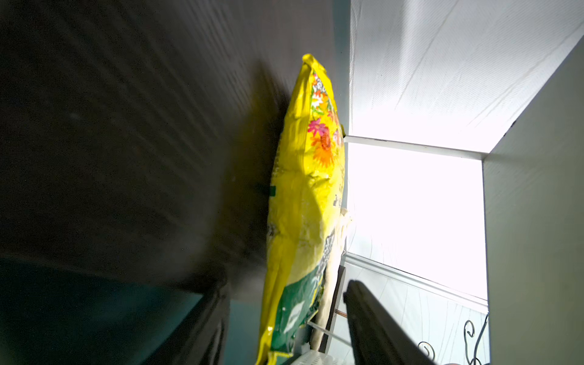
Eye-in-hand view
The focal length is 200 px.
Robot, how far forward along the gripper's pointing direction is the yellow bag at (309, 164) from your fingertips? It's 3 centimetres.
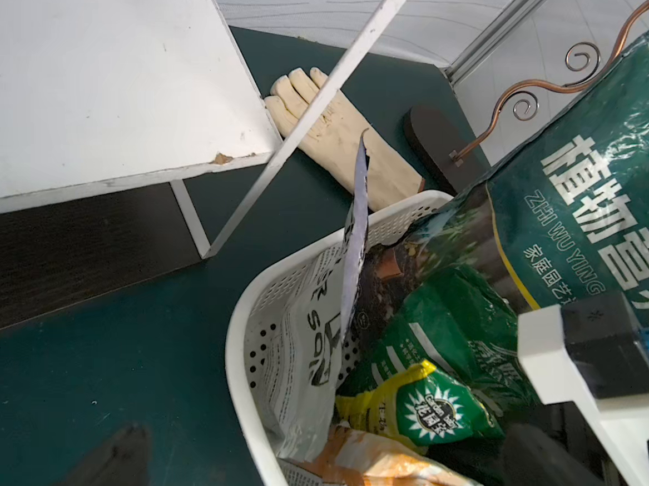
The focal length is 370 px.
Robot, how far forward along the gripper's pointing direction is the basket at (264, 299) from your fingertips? It's 18 centimetres.
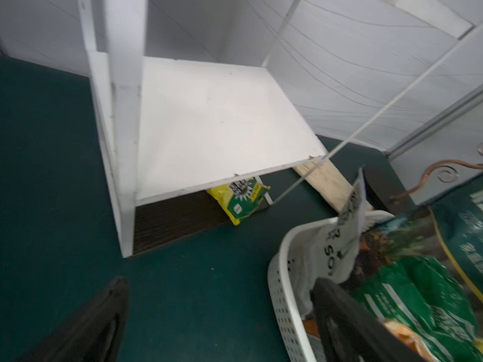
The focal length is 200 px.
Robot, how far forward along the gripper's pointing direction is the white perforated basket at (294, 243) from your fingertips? It's 18 centimetres.
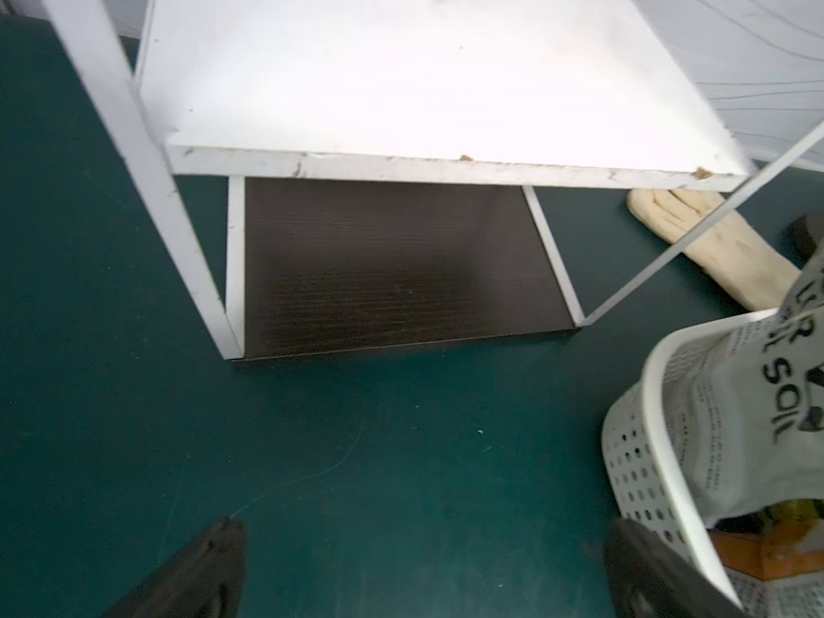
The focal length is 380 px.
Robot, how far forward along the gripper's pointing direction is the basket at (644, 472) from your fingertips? It's 11 centimetres.
